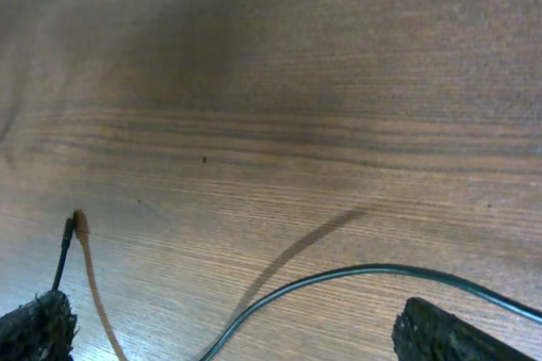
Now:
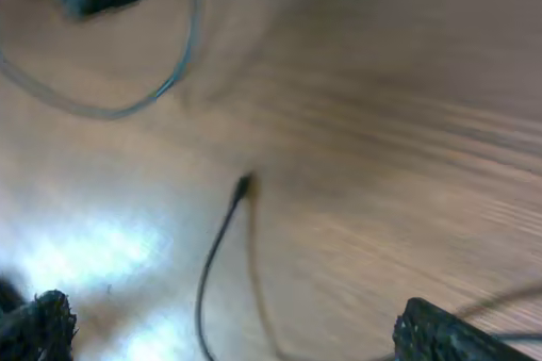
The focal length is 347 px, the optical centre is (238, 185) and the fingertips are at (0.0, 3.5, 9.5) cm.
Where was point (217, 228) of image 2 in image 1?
[54, 272]
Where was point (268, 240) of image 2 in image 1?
[103, 270]
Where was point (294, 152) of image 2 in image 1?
[109, 183]
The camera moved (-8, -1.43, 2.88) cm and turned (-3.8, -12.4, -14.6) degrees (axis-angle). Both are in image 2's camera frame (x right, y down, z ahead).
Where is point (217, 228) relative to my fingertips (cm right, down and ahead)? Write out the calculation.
In image 1: (54, 272)
Lens distortion: small
Without the rotation = (54, 272) rotated by (3.8, 12.4, 14.6) degrees = (131, 206)
Shift in x = 131 − 217 = -86 px
Pixels from centre = 131 − 238 = -107 px
Depth = (focal length × move right − pixels from centre × move ahead) ÷ shift = (347 × (-8) − (-107) × 2.88) ÷ (-86) = (-2776 − (-308.16)) ÷ (-86) = -2467.84 ÷ (-86) = 28.7 cm
Right of the camera = (x − centre x) × depth ÷ focal length = (217 − 238) × 28.7 ÷ 347 = -1.7 cm
Down from the camera = (y − centre y) × depth ÷ focal length = (228 − 185) × 28.7 ÷ 347 = 3.6 cm
Offset = (right, down, depth) − fingertips = (-1.7, 3.6, 28.7) − (0.0, 3.5, 9.5) = (-1.7, 0.1, 19.2) cm
If I closed now, would that point be between the fingertips? no
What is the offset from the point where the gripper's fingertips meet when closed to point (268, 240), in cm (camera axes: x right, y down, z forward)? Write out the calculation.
In image 1: (103, 270)
Lens distortion: small
Without the rotation = (103, 270) rotated by (3.8, 12.4, 14.6) degrees = (171, 217)
Shift in x = 171 − 268 = -97 px
Pixels from centre = 171 − 238 = -67 px
Depth = (focal length × move right − pixels from centre × move ahead) ÷ shift = (347 × (-8) − (-67) × 2.88) ÷ (-97) = (-2776 − (-192.96)) ÷ (-97) = -2583.04 ÷ (-97) = 26.6 cm
Right of the camera = (x − centre x) × depth ÷ focal length = (268 − 238) × 26.6 ÷ 347 = 2.3 cm
Down from the camera = (y − centre y) × depth ÷ focal length = (240 − 185) × 26.6 ÷ 347 = 4.2 cm
Offset = (right, down, depth) − fingertips = (2.3, 4.2, 26.6) − (0.0, 3.5, 9.5) = (2.3, 0.7, 17.1) cm
If I closed now, would that point be between the fingertips? no
